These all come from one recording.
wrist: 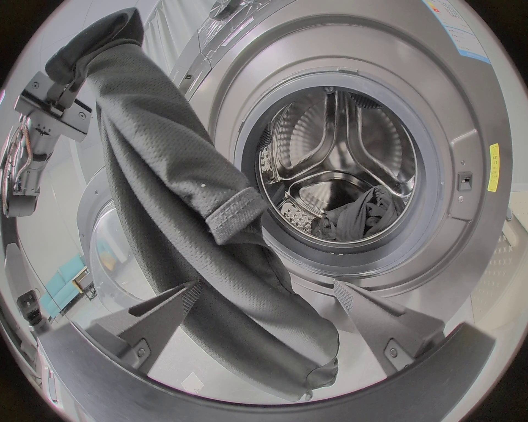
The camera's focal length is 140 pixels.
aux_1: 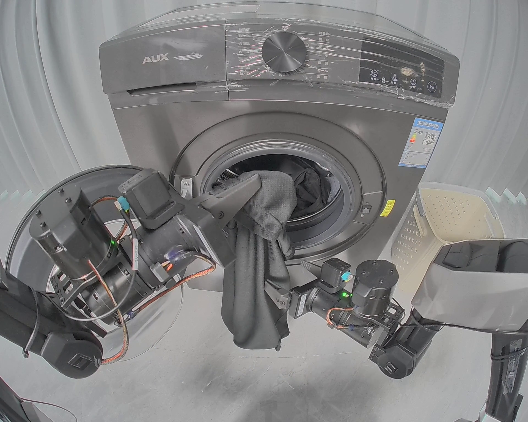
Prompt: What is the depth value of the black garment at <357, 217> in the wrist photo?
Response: 33.3 centimeters

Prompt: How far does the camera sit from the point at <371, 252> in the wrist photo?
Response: 22.2 centimeters

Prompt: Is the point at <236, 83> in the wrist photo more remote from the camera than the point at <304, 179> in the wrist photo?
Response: nope

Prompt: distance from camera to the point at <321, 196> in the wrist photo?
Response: 51.9 centimeters

